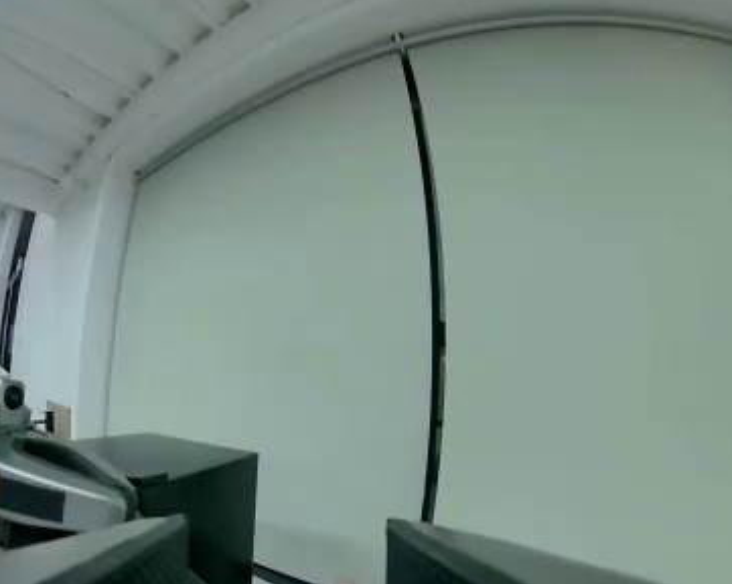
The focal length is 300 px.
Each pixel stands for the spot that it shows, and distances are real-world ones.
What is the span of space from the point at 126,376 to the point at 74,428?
0.469 metres

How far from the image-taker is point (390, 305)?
96.2 centimetres

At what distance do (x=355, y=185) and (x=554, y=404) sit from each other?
35.72 inches

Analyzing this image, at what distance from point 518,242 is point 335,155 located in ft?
2.357

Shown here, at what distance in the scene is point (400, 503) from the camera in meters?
0.782

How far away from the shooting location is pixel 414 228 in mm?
1008

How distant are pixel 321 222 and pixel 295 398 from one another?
63.3 cm

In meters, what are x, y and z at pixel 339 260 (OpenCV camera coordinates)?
(-0.086, -0.107, 1.058)

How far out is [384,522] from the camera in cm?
77.5

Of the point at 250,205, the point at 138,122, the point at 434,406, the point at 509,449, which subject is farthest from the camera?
the point at 138,122

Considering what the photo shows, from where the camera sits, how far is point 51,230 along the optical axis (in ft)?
6.574

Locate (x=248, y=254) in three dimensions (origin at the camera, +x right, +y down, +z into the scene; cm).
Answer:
(-46.4, -16.7, 120.4)

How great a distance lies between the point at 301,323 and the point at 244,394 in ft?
1.157

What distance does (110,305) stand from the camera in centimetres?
145.7

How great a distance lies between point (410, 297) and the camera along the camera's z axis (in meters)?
0.949

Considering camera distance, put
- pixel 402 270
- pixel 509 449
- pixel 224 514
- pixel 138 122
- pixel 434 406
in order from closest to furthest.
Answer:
pixel 224 514, pixel 509 449, pixel 434 406, pixel 402 270, pixel 138 122

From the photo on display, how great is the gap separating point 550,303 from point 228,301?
1.106 meters

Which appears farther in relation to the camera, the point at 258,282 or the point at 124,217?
the point at 124,217

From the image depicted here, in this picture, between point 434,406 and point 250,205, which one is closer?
point 434,406

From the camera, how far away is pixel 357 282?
101.5 centimetres

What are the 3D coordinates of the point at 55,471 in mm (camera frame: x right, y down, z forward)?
(-167, 90, 92)

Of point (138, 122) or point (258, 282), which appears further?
point (138, 122)

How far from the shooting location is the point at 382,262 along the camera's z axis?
1009 millimetres
